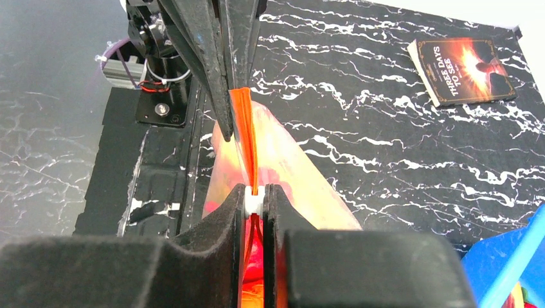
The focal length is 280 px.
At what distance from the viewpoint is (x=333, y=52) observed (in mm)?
522

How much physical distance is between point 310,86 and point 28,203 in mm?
427

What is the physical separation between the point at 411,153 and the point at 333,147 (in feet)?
0.463

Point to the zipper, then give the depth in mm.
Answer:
(243, 122), 131 mm

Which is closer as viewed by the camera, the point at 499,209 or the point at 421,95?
the point at 499,209

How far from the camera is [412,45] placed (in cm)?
55.2

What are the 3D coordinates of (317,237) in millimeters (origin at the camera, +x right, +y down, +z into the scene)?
(5, 10, 34)

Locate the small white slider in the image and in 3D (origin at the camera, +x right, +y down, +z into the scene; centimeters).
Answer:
(254, 201), at (-0.8, 2.0, 12.6)

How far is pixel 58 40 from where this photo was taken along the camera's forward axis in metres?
0.423

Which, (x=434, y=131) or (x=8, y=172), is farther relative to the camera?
(x=434, y=131)

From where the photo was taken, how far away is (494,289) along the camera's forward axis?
0.270 metres

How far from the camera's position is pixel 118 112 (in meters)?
0.396

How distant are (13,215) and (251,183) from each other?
1.158 ft

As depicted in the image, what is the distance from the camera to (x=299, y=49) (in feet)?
1.670

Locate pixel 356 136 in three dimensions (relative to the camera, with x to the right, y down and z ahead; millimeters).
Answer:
(137, -34, 459)

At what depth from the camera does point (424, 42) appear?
551 millimetres

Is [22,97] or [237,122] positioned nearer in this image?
[237,122]

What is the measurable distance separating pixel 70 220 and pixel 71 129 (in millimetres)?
124

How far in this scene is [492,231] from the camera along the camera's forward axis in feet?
1.445
